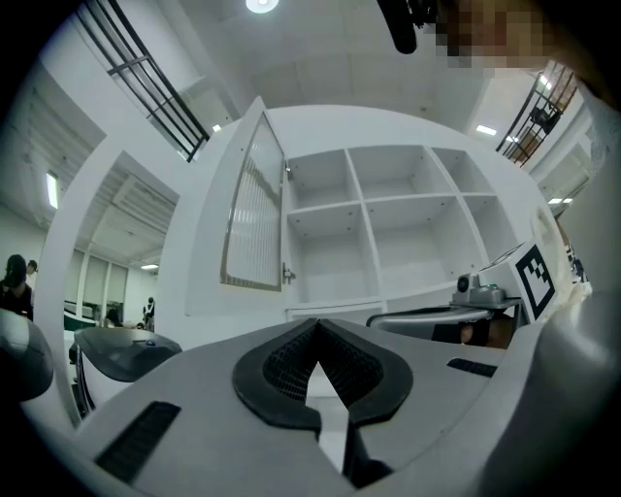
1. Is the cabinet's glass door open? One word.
Yes
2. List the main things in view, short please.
Gripper jaws, white cabinet, glass door, black-and-white marker, railings, ceiling lights, people
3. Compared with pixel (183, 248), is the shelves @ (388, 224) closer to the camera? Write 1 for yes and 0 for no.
1
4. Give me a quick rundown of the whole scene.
A fisheye view over a gripper with black jaws, facing a white cabinet with empty compartments and an open ribbed glass door. Around it is a bright white indoor space with ceiling lights and black railings higher up. A few people are visible in the background on the left.
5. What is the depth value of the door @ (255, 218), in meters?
0.308 m
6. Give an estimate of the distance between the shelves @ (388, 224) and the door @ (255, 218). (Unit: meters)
0.570 m
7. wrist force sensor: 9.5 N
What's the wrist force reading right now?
9.5 N
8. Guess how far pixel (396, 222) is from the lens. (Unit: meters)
0.607 m
